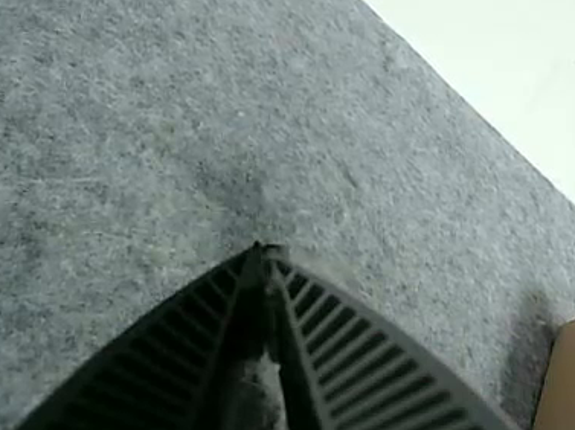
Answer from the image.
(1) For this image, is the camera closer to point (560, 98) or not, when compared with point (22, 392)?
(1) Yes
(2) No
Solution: 2
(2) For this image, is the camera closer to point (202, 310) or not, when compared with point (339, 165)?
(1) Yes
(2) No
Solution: 1
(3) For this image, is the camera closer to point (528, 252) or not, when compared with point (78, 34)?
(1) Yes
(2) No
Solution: 2
